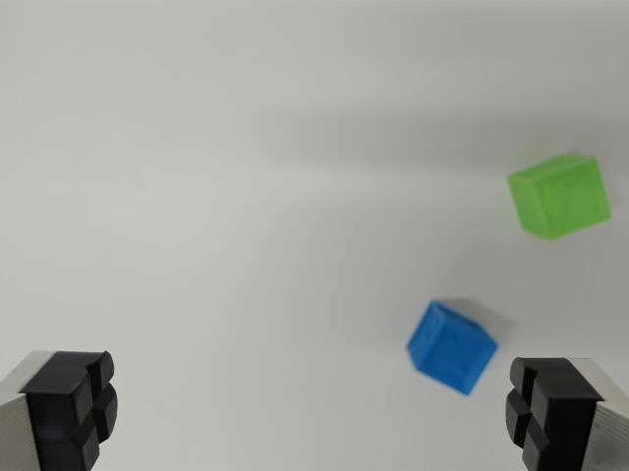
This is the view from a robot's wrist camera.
- greater camera distance (pixel (532, 305), the green cube at (559, 195)): pixel (532, 305)
- the blue cube at (451, 345) depth: 44 centimeters
- the plain white tabletop at (246, 195) range from camera: 47 centimeters
- viewer distance to pixel (125, 358): 49 centimeters
- pixel (315, 426) range from camera: 50 centimeters
- camera range to pixel (283, 50): 44 centimeters
- the blue cube at (451, 345)–the plain white tabletop at (246, 195) distance: 23 centimeters
- pixel (360, 427) z-depth: 50 centimeters
